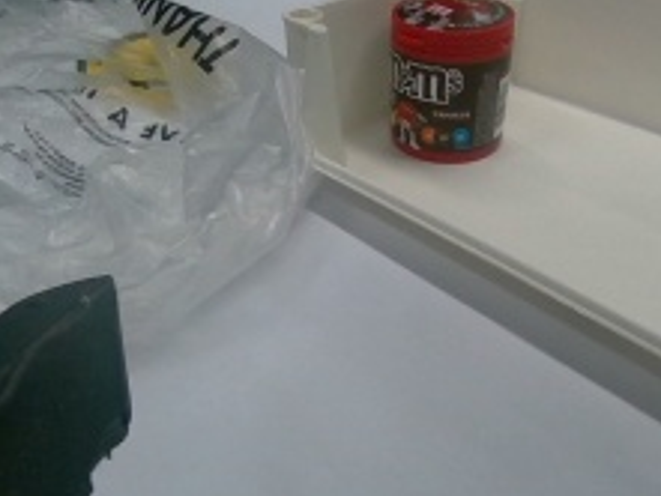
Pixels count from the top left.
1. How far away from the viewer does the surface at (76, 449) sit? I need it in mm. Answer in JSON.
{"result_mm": 71}
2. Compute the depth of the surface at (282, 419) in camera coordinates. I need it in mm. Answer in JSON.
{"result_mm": 227}
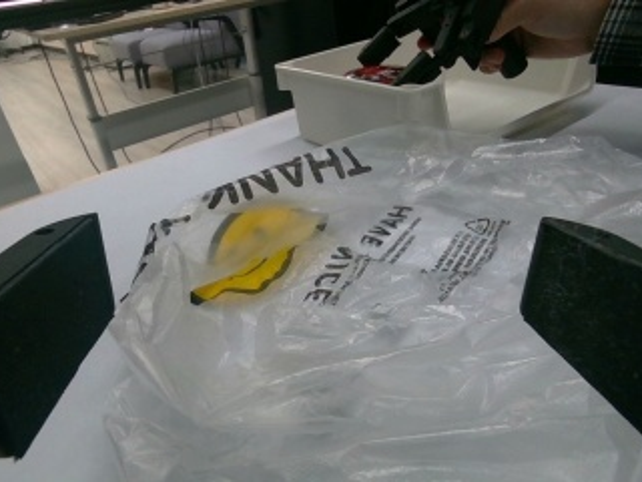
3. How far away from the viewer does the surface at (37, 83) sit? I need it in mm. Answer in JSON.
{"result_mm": 3709}
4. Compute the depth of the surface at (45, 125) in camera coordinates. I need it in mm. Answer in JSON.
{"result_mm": 2691}
